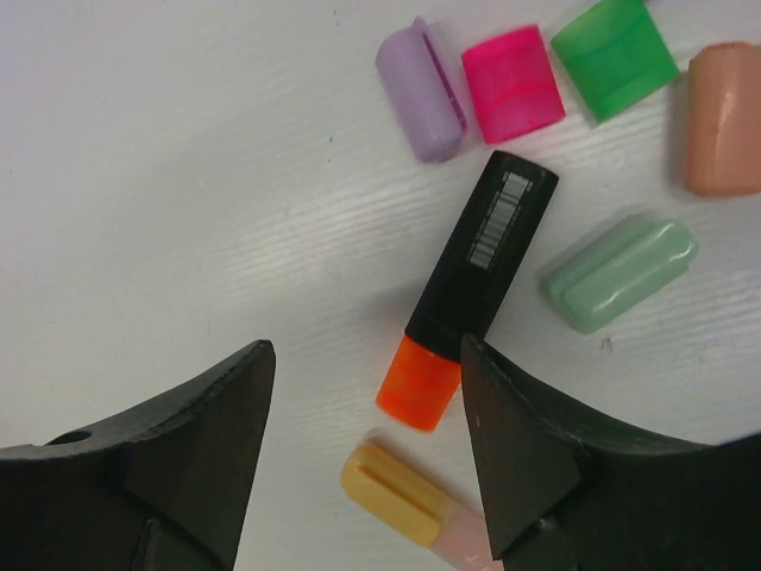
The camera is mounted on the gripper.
Compared to 1 centimeter, is the orange cap at pixel (421, 383) wider? Yes or no? Yes.
How wide must the gripper open to fit around the pink cap at pixel (508, 70) (centimetres)? It measures about 2.6 centimeters.
Which is further off, the orange cap at pixel (421, 383) or the green pen cap at pixel (616, 58)? The orange cap lies farther out.
depth of the pink cap at pixel (508, 70)
Report lengths in centimetres. 14.8 centimeters, roughly.
